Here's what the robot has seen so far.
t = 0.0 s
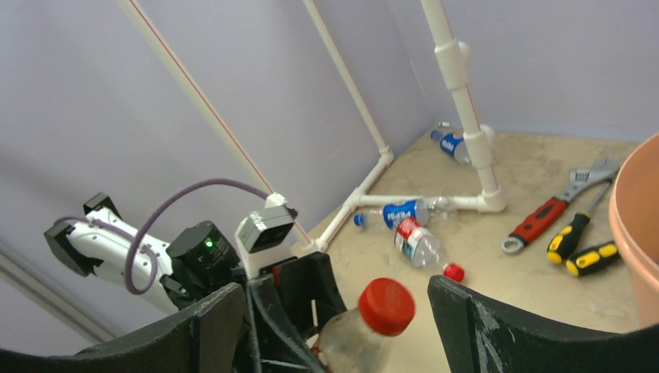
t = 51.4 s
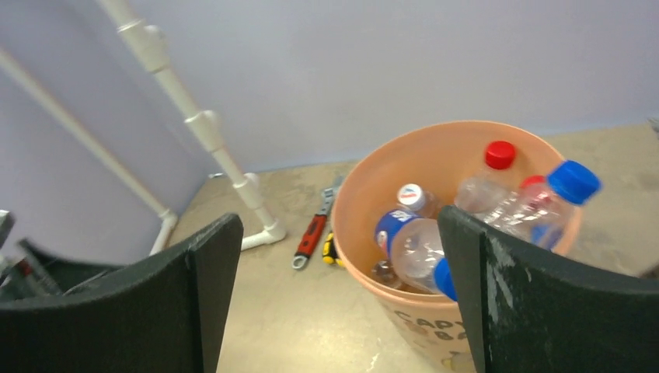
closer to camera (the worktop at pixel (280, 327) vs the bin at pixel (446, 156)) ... The bin.
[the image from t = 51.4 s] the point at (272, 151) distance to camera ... 92.9 centimeters.
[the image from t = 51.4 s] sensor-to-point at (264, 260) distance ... 74.8 centimeters.
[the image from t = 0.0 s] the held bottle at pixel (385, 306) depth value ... 24.9 centimeters.
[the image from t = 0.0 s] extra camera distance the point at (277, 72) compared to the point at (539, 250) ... 27.8 centimeters.
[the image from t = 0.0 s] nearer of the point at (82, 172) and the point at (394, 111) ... The point at (82, 172).
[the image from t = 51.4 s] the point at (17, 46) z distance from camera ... 70.1 centimeters.
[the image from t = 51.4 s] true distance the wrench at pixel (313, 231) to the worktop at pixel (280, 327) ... 20.3 centimeters.
